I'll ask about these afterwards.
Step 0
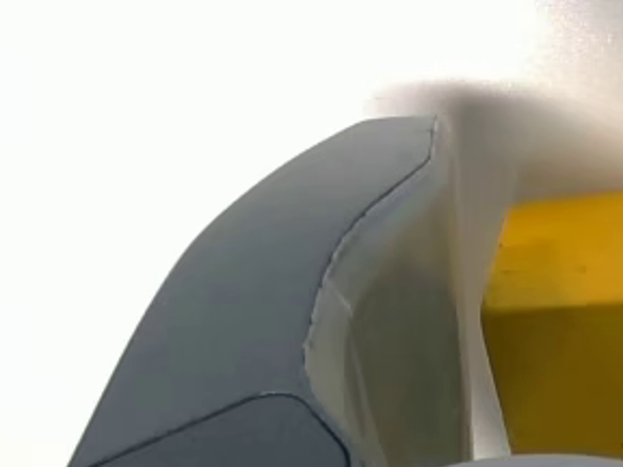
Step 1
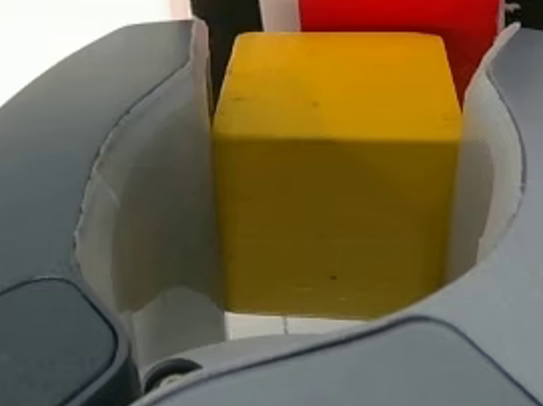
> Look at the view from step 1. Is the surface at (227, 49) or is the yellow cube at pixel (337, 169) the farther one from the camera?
The surface at (227, 49).
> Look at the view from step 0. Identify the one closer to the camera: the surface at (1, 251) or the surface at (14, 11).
The surface at (14, 11).
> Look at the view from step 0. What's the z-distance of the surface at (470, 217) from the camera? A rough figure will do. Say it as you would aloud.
Seventeen centimetres.
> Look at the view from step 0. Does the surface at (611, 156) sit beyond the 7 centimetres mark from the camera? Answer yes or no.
Yes.
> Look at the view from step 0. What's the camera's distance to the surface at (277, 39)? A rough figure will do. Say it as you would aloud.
Seventeen centimetres.
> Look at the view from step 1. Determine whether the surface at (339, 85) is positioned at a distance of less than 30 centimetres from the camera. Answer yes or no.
Yes.
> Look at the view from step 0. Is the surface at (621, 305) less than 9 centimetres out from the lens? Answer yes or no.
No.
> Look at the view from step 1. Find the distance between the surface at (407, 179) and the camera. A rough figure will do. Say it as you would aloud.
Twelve centimetres.
